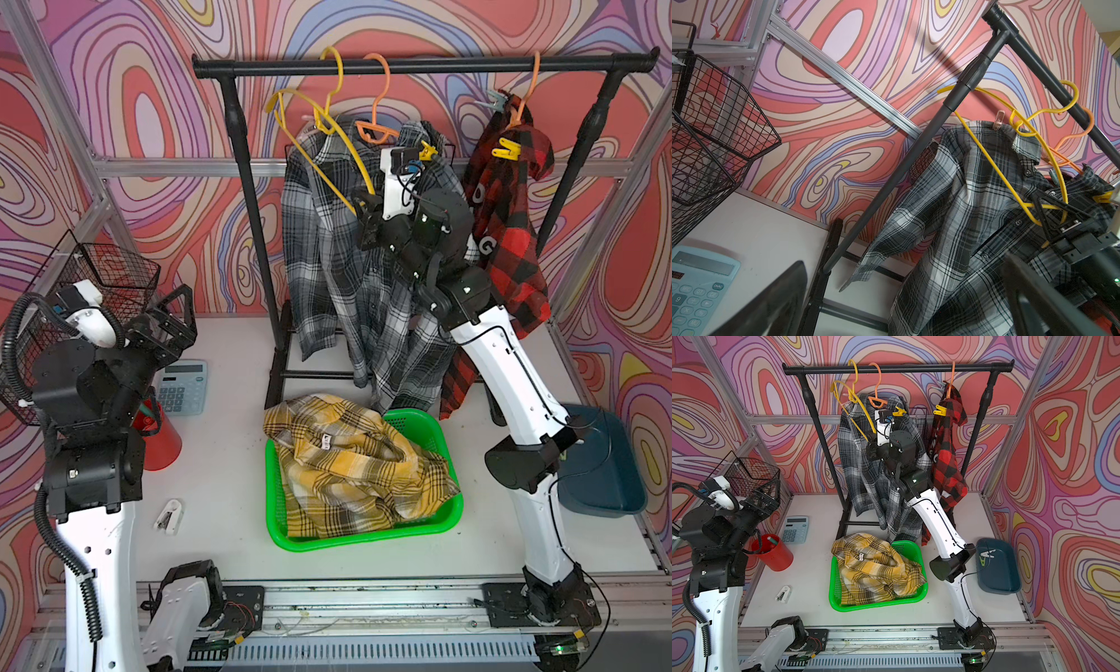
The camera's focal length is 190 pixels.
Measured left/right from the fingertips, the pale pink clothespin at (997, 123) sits 218 millimetres right.
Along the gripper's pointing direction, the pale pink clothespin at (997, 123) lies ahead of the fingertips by 341 millimetres.
